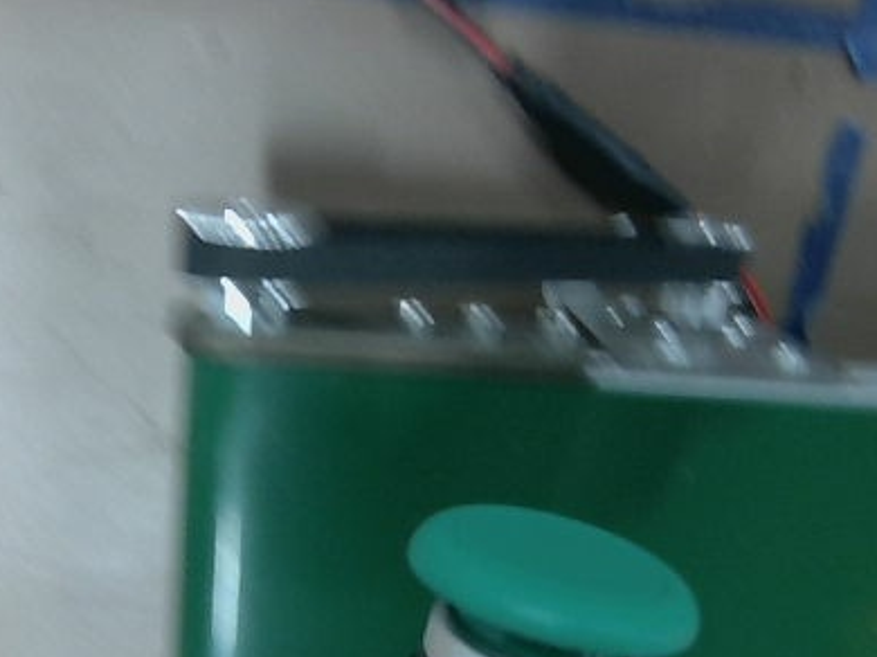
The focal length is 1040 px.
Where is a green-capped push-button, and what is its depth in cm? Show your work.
Position in the image: (543, 577)
Opposite edges: (409, 545), (697, 617)
Apparent size = √((697 - 409)² + (617 - 545)²) = 297 px
True size ≈ 4.1 cm
Depth = focal length × true size / apparent size = 1040 × 4.1 / 297 = 14.4 cm
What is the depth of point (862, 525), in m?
0.214
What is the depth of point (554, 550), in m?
0.148
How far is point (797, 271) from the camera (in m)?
0.277
